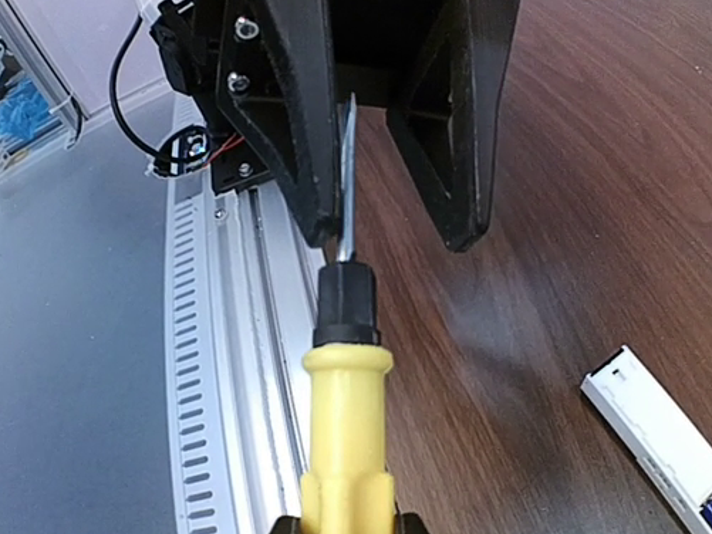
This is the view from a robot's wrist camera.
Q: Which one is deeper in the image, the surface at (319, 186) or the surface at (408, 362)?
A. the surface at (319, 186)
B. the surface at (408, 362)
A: B.
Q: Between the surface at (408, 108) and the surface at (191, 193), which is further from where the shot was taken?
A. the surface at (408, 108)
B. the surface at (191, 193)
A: B.
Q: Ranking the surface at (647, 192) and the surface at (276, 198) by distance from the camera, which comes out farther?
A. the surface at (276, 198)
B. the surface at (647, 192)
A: A.
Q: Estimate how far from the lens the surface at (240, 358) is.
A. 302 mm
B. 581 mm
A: A.
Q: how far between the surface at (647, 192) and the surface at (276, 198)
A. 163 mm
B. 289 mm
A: B.
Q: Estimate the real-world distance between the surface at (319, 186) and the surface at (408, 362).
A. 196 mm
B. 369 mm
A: A.
